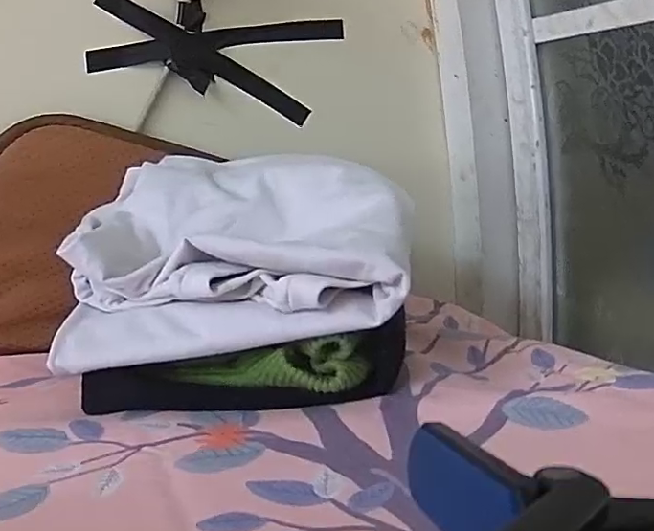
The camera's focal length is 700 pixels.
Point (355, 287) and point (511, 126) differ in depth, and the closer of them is point (355, 287).
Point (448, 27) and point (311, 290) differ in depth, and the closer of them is point (311, 290).
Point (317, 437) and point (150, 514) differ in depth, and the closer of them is point (150, 514).
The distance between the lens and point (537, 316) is 65.0 cm.
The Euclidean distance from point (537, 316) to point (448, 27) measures 27.6 cm.
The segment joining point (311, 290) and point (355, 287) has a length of 2.3 cm.
